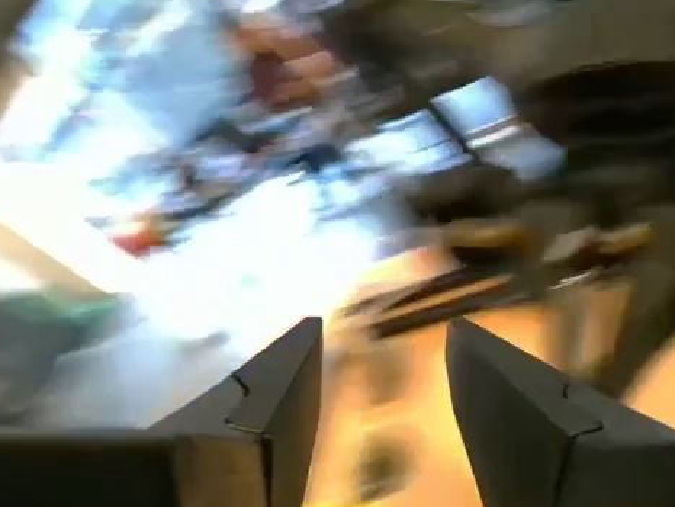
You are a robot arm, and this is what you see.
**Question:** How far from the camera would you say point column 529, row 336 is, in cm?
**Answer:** 56.0 cm.

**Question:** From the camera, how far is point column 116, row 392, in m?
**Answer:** 3.498 m.

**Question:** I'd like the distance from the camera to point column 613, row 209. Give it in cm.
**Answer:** 18.0 cm.

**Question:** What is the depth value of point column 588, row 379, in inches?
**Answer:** 5.9 in.

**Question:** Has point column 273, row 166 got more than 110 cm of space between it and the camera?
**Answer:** Yes.

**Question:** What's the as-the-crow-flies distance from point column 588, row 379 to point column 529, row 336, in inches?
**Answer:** 17.3 in.

